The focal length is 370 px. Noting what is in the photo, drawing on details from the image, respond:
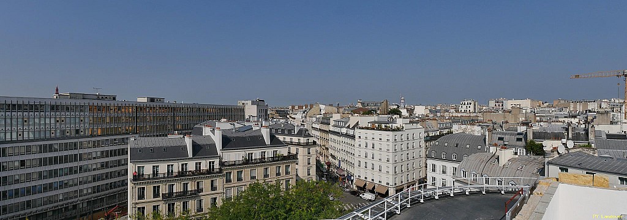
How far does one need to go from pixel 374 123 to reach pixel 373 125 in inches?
81.3

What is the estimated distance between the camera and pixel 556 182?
13.4 metres

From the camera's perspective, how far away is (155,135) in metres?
69.7

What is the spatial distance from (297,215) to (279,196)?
4667 mm

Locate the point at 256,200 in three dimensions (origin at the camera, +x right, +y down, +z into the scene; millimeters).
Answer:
(-4163, 6661, 26875)

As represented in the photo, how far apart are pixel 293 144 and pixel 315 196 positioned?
34.0m

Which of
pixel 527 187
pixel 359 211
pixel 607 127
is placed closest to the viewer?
pixel 359 211

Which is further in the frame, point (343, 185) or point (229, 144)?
point (343, 185)

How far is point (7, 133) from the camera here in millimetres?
46125

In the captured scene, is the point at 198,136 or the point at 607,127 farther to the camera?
the point at 607,127

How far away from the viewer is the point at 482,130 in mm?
72188

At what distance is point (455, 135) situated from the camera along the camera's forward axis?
2288 inches

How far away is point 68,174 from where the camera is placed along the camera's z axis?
169ft

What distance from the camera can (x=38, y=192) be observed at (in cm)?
4822

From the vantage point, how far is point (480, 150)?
53.7 meters

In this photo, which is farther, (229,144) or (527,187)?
(229,144)

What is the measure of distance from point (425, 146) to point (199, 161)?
45.0 metres

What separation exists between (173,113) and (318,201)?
55.0 metres

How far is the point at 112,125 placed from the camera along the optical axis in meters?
60.0

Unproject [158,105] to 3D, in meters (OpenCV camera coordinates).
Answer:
(-29.92, -0.95, 70.75)

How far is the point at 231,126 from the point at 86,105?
2203 centimetres

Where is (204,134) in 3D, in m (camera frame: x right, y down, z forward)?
(-14.81, 3.32, 49.53)

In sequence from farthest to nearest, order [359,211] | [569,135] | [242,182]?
1. [569,135]
2. [242,182]
3. [359,211]
